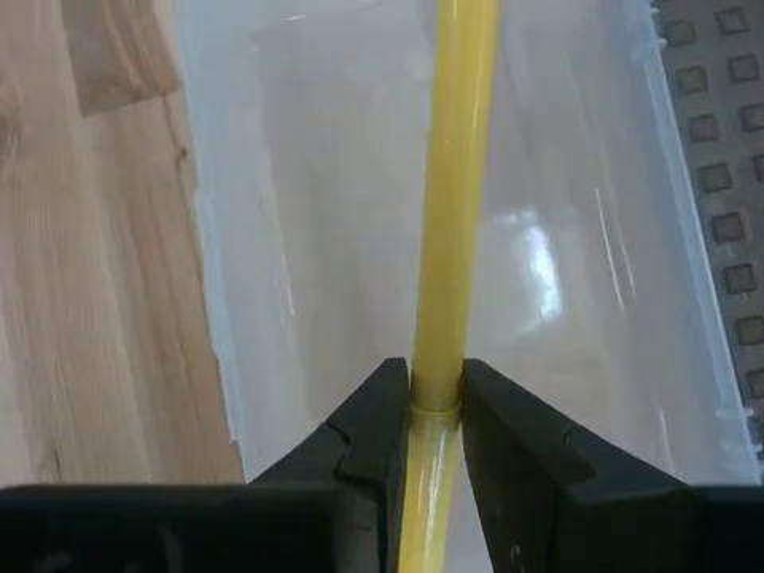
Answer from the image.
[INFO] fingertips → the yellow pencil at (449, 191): 4.1 centimetres.
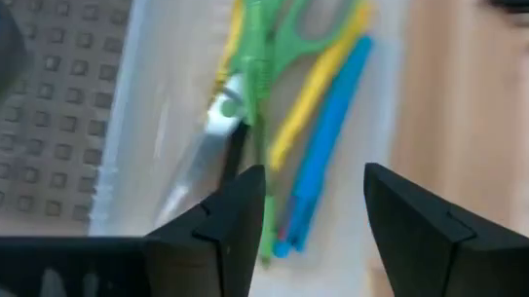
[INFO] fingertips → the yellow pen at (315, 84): 8.0 centimetres.
